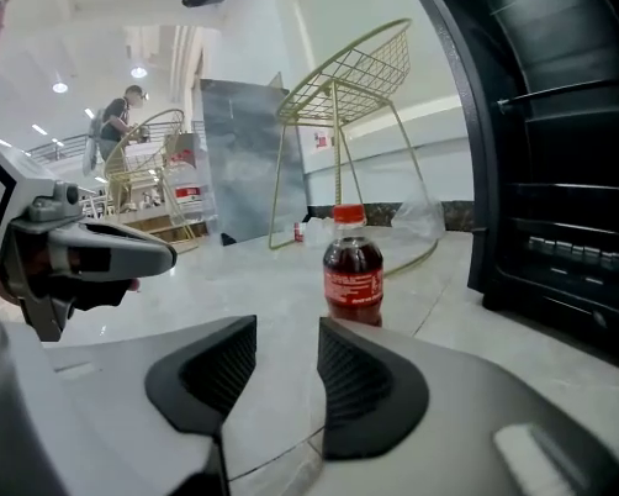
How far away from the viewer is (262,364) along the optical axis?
18.7 cm

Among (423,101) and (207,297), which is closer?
(207,297)

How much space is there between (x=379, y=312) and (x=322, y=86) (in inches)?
18.07

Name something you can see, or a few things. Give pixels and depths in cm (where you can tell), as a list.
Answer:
- soda bottle [354,265]: 16.7 cm
- person [122,112]

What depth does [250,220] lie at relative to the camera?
0.843 metres

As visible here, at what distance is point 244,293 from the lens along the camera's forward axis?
1.158 ft

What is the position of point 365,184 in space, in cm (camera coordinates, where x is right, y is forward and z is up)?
(24.8, 76.4, 27.1)

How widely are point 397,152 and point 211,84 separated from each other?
34.85 inches

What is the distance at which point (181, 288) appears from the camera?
385mm

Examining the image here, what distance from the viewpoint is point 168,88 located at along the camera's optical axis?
3119 millimetres

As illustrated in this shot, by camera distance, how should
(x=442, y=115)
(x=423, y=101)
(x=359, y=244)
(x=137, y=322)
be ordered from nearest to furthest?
(x=359, y=244) → (x=137, y=322) → (x=442, y=115) → (x=423, y=101)

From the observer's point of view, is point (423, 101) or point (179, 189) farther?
point (179, 189)

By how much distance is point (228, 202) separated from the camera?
2.505 ft

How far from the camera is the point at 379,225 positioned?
775 millimetres

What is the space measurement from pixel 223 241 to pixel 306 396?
75.6cm

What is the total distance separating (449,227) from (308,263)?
493 mm

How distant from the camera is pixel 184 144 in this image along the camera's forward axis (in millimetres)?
1013

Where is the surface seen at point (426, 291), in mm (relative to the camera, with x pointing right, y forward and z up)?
(194, 288, -75)
